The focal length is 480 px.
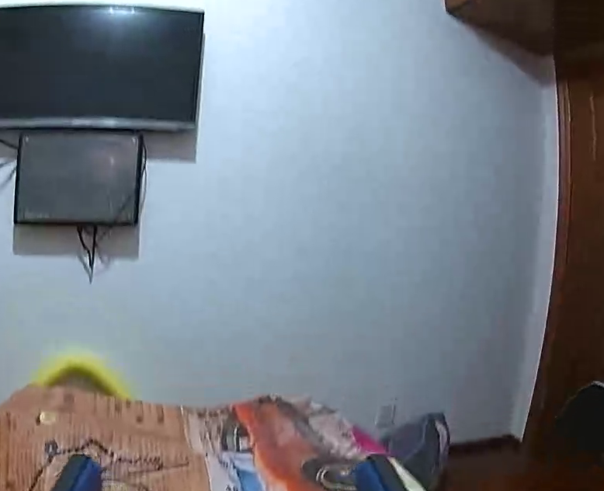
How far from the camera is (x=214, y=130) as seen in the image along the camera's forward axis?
1.56m

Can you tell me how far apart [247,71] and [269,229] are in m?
0.57

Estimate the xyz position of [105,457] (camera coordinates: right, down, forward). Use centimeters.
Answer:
(-31.5, 33.7, 66.7)

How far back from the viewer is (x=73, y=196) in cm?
132.8

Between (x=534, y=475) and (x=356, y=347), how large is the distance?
1.14m

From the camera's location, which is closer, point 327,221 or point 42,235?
point 42,235

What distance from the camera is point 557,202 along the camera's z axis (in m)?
2.13

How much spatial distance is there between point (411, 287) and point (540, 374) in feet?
2.93

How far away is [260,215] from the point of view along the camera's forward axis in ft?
5.36

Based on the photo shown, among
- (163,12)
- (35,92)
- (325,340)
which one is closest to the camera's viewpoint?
(35,92)

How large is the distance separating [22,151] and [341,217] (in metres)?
1.11

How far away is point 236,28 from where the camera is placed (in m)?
1.58

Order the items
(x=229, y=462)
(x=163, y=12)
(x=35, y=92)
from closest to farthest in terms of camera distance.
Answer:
(x=229, y=462), (x=35, y=92), (x=163, y=12)

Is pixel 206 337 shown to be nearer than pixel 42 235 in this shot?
No

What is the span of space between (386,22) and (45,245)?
1.55m

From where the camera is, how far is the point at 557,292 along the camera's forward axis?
81.41 inches

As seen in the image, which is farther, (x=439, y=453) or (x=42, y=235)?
(x=439, y=453)

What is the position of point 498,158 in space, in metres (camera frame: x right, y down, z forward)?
(0.904, -0.427, 2.053)

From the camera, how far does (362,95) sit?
1.77 metres

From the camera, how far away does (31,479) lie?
0.57 m

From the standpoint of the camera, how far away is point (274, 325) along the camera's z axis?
1673mm

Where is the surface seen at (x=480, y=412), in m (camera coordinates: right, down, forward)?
(0.899, 0.764, 2.115)

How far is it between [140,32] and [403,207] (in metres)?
1.15
